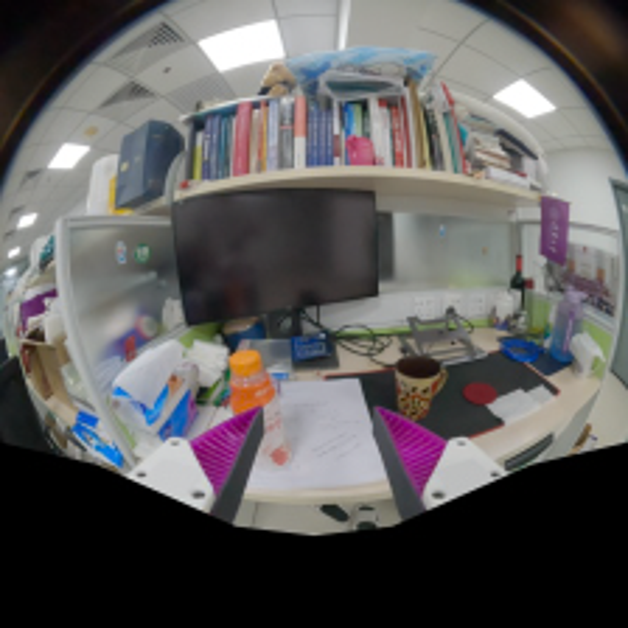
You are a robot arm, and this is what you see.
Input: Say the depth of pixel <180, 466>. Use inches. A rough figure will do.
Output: Roughly 3 inches.
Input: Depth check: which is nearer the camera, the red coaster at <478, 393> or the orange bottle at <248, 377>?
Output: The orange bottle.
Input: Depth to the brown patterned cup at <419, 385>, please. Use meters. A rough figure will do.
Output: Roughly 0.38 meters.
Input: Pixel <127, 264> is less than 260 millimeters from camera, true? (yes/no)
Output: No.
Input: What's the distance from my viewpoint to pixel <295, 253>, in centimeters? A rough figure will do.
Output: Roughly 63 centimeters.
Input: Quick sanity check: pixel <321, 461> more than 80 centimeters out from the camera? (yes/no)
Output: No.
